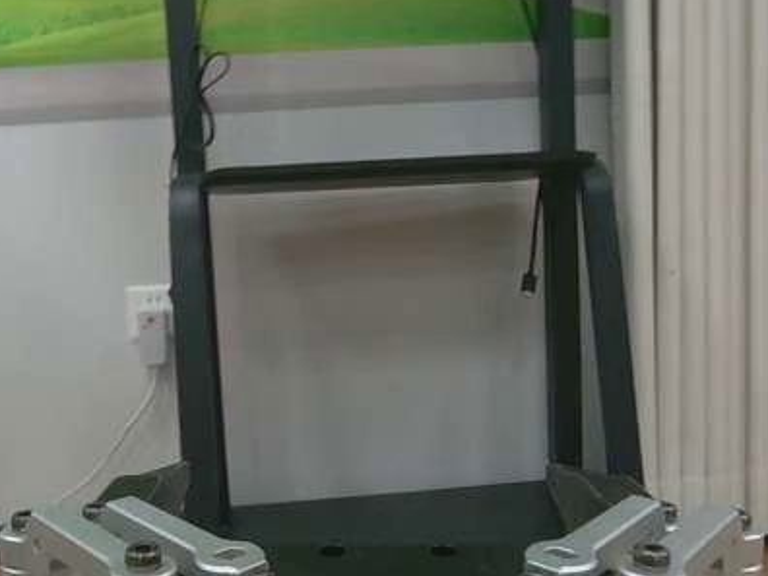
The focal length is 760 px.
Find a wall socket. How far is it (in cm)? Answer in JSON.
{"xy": [150, 307], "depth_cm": 116.1}
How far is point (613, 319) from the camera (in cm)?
93.4
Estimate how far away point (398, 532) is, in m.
1.049
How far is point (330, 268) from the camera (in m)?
1.179
